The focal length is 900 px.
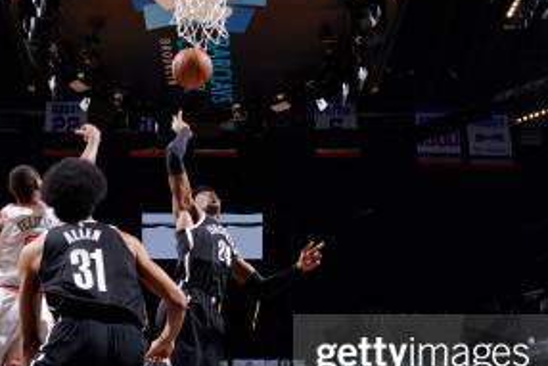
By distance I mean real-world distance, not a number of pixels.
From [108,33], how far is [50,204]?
20.3 feet

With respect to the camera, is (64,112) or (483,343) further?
(483,343)

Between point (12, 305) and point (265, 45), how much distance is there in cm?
559

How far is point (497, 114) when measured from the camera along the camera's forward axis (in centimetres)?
2252

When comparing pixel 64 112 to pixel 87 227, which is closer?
pixel 87 227

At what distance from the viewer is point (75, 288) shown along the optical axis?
3592mm

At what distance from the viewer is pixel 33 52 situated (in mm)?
9223

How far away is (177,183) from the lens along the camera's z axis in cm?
611

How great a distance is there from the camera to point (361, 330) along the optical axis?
86.1 ft

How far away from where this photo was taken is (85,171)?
3.82m

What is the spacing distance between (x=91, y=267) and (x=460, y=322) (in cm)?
2412

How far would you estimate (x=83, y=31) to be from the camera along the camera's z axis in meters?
9.54

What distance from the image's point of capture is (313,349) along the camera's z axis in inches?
1069

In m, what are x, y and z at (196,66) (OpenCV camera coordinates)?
(-0.59, -0.87, 6.77)

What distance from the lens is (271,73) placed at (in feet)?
34.2

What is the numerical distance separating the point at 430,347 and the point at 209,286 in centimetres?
2083

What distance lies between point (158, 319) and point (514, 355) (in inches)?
882

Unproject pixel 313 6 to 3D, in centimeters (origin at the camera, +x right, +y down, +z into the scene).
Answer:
(39, -180, 941)

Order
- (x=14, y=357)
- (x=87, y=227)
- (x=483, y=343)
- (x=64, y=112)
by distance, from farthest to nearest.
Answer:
(x=483, y=343) > (x=64, y=112) > (x=14, y=357) > (x=87, y=227)

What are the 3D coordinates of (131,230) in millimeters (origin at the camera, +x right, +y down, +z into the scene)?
(-4055, 1355, 25224)

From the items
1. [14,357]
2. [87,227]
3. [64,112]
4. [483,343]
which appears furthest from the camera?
[483,343]

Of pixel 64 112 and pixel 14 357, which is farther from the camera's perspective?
pixel 64 112

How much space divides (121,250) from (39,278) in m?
0.37
